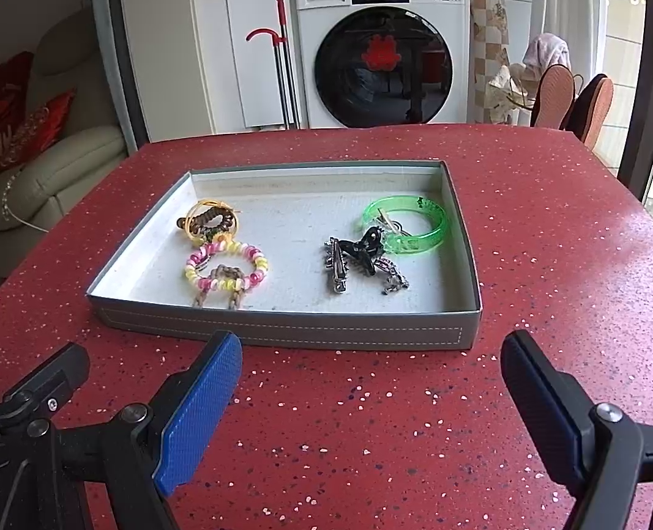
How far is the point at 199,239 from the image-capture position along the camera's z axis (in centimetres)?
33.9

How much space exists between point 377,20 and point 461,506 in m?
1.33

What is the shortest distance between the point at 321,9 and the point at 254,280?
1.18 metres

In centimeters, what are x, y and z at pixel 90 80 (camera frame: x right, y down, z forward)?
(-100.9, -72.6, 120.1)

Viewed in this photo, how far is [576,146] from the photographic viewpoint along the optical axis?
0.44 meters

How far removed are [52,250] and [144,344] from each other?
0.26 m

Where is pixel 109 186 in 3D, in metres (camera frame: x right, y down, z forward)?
(-0.345, -0.114, 0.512)

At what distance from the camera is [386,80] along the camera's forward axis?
3.979ft

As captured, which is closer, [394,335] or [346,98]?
[394,335]

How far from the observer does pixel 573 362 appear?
20.0 cm

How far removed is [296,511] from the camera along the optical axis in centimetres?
16.3

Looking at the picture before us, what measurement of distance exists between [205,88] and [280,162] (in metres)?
0.77

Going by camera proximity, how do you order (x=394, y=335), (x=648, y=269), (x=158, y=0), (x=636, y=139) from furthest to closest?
(x=158, y=0), (x=636, y=139), (x=648, y=269), (x=394, y=335)

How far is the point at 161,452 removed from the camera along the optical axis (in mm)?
65

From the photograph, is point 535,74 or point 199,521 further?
point 535,74

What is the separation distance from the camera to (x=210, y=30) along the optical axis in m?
1.01

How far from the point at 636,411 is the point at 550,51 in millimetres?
1056

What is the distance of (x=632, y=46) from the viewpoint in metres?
0.87

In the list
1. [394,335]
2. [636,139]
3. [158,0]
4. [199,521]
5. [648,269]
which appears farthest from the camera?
[158,0]

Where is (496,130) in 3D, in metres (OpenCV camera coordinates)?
(0.257, -0.205, 0.507)

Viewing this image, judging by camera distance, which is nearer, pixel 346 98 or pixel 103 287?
pixel 103 287

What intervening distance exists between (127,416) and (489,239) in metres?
0.31

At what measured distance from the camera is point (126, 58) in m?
0.98
